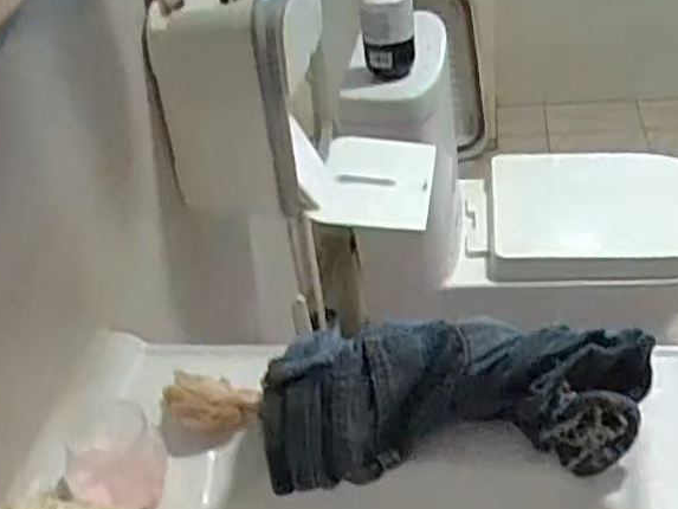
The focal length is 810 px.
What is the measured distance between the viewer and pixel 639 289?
1.31 m

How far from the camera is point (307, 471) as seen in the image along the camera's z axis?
0.54m

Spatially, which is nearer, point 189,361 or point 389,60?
point 189,361

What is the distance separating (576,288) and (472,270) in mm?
176

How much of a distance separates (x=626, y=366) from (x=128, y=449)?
1.136 ft

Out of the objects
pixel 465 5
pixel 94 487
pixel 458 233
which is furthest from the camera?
pixel 465 5

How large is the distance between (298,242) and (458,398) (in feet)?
2.21

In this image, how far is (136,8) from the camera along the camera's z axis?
0.76 metres

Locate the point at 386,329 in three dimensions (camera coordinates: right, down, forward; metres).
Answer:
(0.033, 0.052, 0.556)

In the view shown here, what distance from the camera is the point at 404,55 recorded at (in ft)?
3.96

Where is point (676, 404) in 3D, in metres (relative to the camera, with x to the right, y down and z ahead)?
(0.249, 0.110, 0.578)

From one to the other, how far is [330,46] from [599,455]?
0.77 metres

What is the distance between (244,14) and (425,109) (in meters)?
0.53

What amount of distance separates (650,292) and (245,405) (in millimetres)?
923

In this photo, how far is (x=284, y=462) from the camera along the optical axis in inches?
21.37

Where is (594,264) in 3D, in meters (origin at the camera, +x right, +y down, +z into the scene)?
(0.415, 0.016, 1.292)

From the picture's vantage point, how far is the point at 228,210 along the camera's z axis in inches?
41.33

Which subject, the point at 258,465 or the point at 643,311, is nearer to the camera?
the point at 258,465

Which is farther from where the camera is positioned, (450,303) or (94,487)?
(450,303)

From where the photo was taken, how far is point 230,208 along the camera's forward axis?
41.07 inches

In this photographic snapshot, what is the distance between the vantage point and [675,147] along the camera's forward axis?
227.4 cm

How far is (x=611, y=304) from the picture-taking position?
52.84 inches

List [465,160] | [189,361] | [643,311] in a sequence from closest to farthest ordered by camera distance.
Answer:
[189,361], [643,311], [465,160]
